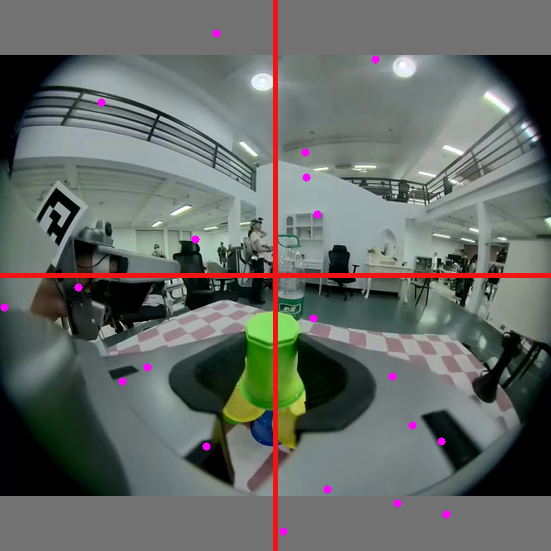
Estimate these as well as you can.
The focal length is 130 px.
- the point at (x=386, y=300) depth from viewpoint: 228 centimetres
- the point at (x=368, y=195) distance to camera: 239 centimetres
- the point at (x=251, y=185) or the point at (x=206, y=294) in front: the point at (x=206, y=294)
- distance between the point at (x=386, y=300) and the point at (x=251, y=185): 481 centimetres
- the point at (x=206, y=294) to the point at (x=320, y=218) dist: 290 centimetres
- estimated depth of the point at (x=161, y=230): 467 centimetres
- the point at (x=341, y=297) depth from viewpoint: 265 centimetres
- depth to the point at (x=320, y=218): 289 centimetres
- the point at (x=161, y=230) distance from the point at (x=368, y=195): 759 centimetres
